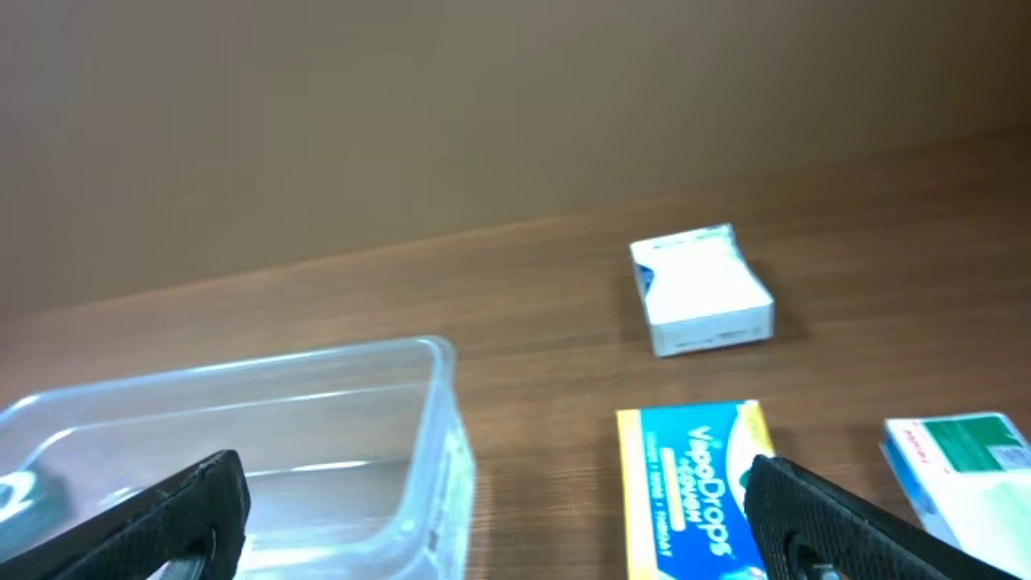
Input: How wide does the hand have to open to take the box at 706,300?
[A] 8 cm [B] 13 cm [C] 20 cm
Output: A
Input: From the camera, how far is the white-and-green carton?
[A] 25 cm [B] 49 cm
Output: A
